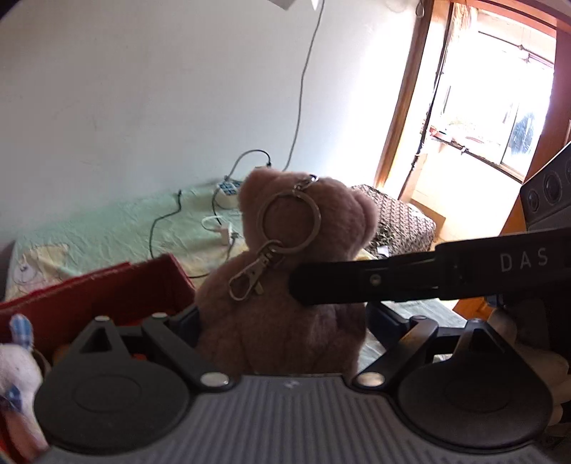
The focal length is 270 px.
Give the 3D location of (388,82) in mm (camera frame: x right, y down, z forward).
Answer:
(473, -781, 1111)

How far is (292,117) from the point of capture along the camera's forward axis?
0.849m

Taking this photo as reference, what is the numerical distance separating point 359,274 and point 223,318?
2.44 inches

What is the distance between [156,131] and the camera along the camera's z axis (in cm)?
55.6

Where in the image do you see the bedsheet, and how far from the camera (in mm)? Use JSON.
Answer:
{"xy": [107, 232], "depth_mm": 481}

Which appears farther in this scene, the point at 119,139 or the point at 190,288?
the point at 119,139

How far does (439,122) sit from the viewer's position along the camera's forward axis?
6.031 feet

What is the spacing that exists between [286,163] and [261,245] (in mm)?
875

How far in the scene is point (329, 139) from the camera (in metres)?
1.041

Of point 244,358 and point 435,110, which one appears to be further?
point 435,110

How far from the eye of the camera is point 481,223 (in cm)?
211.3

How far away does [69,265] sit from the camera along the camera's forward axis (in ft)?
1.224

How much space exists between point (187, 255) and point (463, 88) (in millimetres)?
2670

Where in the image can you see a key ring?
(289, 223)

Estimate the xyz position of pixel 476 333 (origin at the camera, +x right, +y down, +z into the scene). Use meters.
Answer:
(0.069, 0.036, 0.078)

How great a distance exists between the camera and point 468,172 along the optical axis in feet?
6.819

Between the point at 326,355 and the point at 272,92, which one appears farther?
the point at 272,92

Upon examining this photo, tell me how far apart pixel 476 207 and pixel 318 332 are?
268.1 cm

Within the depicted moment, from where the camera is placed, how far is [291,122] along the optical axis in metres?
0.855
